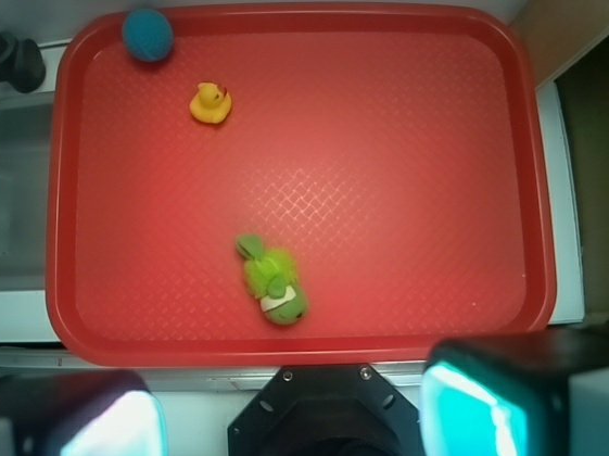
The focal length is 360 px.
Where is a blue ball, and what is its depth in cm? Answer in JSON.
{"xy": [148, 37], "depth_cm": 29.1}
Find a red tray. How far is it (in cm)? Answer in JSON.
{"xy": [375, 149], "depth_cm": 30.9}
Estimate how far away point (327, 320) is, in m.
0.296
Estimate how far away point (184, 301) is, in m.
0.296
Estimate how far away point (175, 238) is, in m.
0.300
